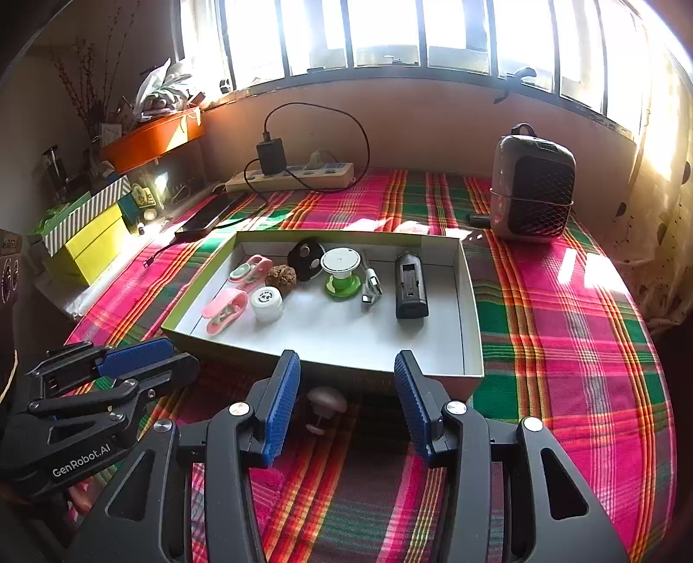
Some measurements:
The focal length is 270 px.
[request] To remove the part of the shallow white box seen at (470,312) from the shot by discarding one half, right or left, which half goes?
[reply] Right
[request] Suppose the planner flips the frame vertically. Which side, right or left, holds the shallow white box seen at (470,312)?
[reply] Right
[request] In standard pixel coordinates, does the white cap seen at (267,302) have a larger x-coordinate than the USB plug?
[reply] No
